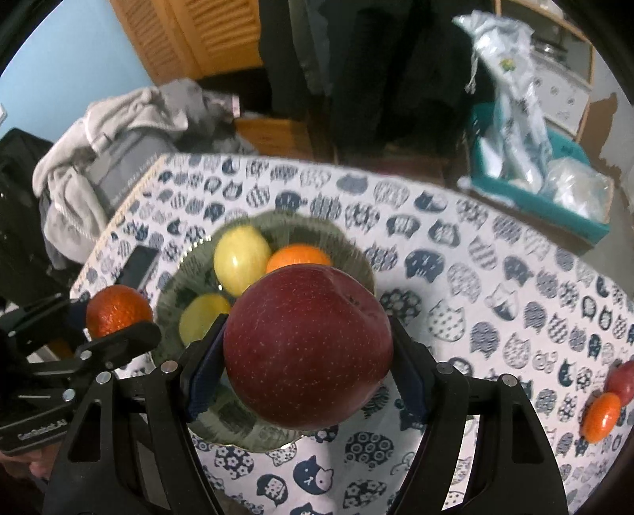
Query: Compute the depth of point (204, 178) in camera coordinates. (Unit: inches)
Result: 15.4 inches
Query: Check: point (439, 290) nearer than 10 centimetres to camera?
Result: nope
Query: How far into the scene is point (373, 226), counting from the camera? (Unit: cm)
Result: 27.3 centimetres
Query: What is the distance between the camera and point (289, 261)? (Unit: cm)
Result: 21.6 centimetres
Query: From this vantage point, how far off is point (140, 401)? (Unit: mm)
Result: 56 millimetres
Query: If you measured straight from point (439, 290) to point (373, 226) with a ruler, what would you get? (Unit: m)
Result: 0.108 metres
